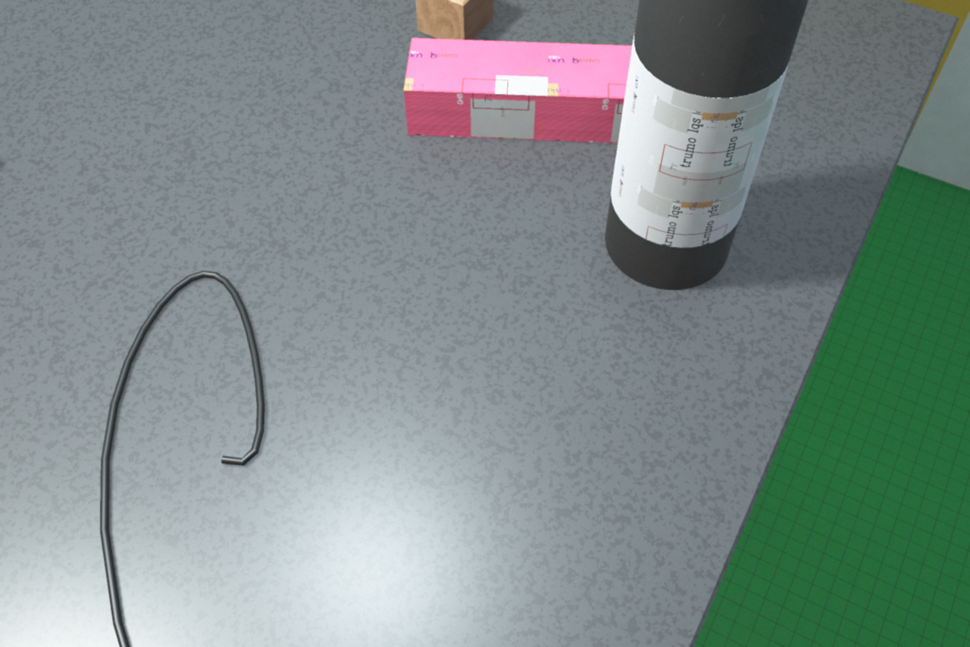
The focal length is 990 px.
<question>What's the distance between the box @ (516,90) and the point at (697,131)? Reply in plain English.</question>
<answer>They're about 176 millimeters apart.</answer>
<question>Next: the point at (697,131) or the point at (159,301), which is closer to the camera? Reply in plain English.</question>
<answer>The point at (697,131) is closer.</answer>
<question>Camera distance of the box @ (516,90)? Reply in plain English.</question>
<answer>About 626 millimeters from the camera.</answer>
